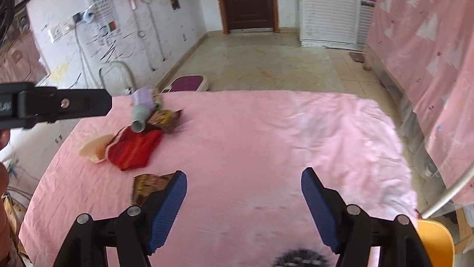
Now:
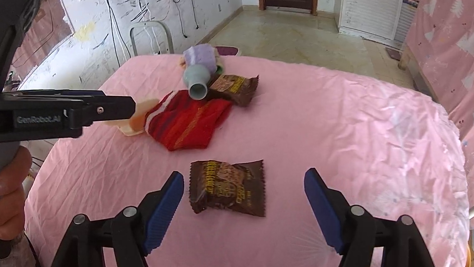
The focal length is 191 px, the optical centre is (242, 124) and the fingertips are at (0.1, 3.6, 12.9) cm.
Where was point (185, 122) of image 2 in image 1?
[130, 149]
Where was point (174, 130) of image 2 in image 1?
[123, 155]
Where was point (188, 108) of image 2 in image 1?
[132, 139]
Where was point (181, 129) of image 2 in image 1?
[127, 154]
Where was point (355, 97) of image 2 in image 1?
[263, 111]
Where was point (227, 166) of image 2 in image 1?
[153, 177]
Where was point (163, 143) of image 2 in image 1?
[117, 166]
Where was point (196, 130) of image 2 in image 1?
[137, 154]
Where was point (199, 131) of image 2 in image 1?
[138, 154]
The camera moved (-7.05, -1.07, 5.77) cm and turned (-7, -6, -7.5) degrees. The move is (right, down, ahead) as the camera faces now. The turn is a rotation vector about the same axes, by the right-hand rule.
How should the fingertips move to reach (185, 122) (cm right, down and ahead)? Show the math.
Match in image 1: (130, 149)
Lens distortion: too large to triangulate
Depth by eye: about 17.6 cm
Right of the camera = (x - centre x) * depth / focal length = (185 - 242) * 17.6 / 191 = -5.3 cm
Down from the camera = (y - centre y) * depth / focal length = (122 - 124) * 17.6 / 191 = -0.2 cm
From the fingertips = (right, down, depth) - fingertips = (-5.3, -0.2, 17.6) - (0.1, 3.6, 12.9) = (-5.4, -3.8, 4.7) cm
Is that point where the fingertips would close? no
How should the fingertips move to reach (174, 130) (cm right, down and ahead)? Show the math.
Match in image 1: (123, 155)
Lens distortion: too large to triangulate
Depth by eye: about 17.2 cm
Right of the camera: about -6.4 cm
Down from the camera: about 0.5 cm
From the fingertips = (right, down, depth) - fingertips = (-6.4, 0.5, 17.2) - (0.1, 3.6, 12.9) = (-6.5, -3.1, 4.3) cm
Is that point where the fingertips would close? no
